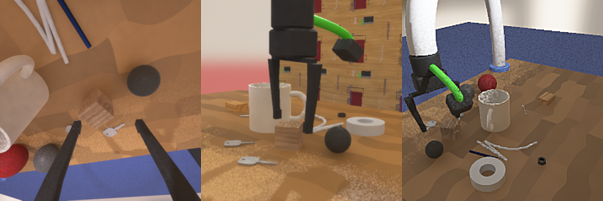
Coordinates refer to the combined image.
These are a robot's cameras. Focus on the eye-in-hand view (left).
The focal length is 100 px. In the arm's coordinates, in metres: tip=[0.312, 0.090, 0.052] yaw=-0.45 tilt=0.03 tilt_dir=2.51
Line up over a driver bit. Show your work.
Driver bit: pixel (74, 23)
Spot straight below the gripper: (108, 120)
Gap right in the image ≈ -0.038 m
Gap up in the image ≈ 0.115 m
Image right, in the arm's axes = (cos(yaw), sin(yaw)) = (cos(-0.45), sin(-0.45)) = (0.900, -0.435)
Image up, in the arm's axes = (-sin(yaw), cos(yaw)) = (0.435, 0.900)
Move = gap right × image right + gap up × image up = -0.038 × (0.900, -0.435) + 0.115 × (0.435, 0.900) = (0.016, 0.120) m
Target = tip + move = (0.312, 0.090) + (0.016, 0.120) = (0.328, 0.210) m
Length of the move = √(0.016² + 0.120²) = 0.121 m
Lined up already (within 0.02 m)? 0.121 ≥ 0.02, so no
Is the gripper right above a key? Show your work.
Key: pixel (112, 130)
Spot straight below the gripper: (108, 120)
Gap right in the image ≈ 0.012 m
Gap up in the image ≈ -0.064 m
Image right, in the arm's axes = (cos(yaw), sin(yaw)) = (cos(-0.45), sin(-0.45)) = (0.900, -0.435)
Image up, in the arm's axes = (-sin(yaw), cos(yaw)) = (0.435, 0.900)
Move = gap right × image right + gap up × image up = 0.012 × (0.900, -0.435) + (-0.064) × (0.435, 0.900) = (-0.017, -0.063) m
Target = tip + move = (0.312, 0.090) + (-0.017, -0.063) = (0.295, 0.027) m
Length of the move = √((-0.017)² + (-0.063)²) = 0.065 m
Lined up (within 0.02 m)? 0.065 ≥ 0.02, so no
